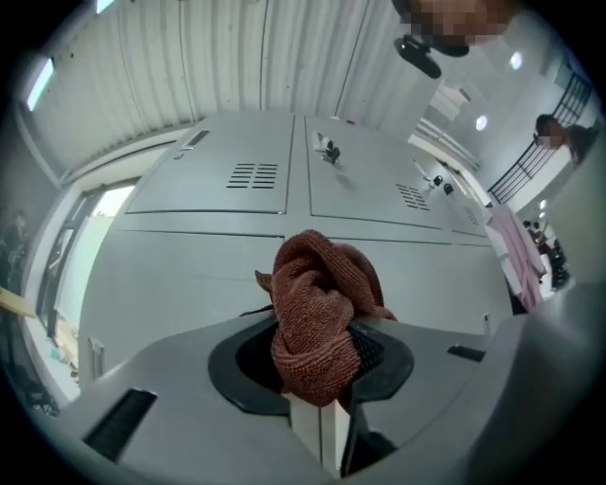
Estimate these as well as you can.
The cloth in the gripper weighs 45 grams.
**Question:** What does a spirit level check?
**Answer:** It checks whether a surface is perfectly horizontal or vertical.

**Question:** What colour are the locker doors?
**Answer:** Light grey

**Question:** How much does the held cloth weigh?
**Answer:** The cloth weighs 45 grams.

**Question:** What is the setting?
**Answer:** It is an indoor room with a bank of metal lockers.

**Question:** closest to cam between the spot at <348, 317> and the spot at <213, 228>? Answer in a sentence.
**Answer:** In the comparison between the spot at <348, 317> and the spot at <213, 228>, the closer to the camera is the spot at <348, 317>.

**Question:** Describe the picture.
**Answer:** A wide-angle view shows a gripper holding a bunched-up reddish-brown cloth in front of light grey metal lockers, with people off to the right.

